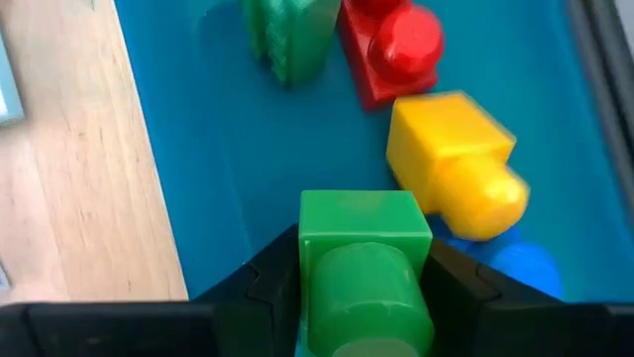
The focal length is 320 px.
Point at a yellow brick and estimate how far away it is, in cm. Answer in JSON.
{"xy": [450, 145], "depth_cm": 10.8}
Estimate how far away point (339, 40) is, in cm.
15.6
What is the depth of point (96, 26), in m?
0.145
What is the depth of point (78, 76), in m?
0.142
